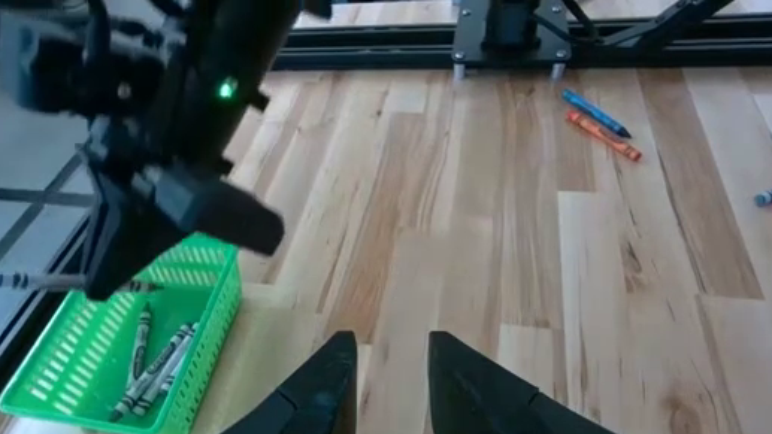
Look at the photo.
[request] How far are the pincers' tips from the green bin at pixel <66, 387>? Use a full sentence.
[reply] The gap between the jaw tips and the green bin is about 0.312 m.
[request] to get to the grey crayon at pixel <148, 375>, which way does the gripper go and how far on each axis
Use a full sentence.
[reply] Your fingertips get to the grey crayon at pixel <148, 375> if you move the hand 0.157 m left, 0.131 m down and 0.202 m forward.
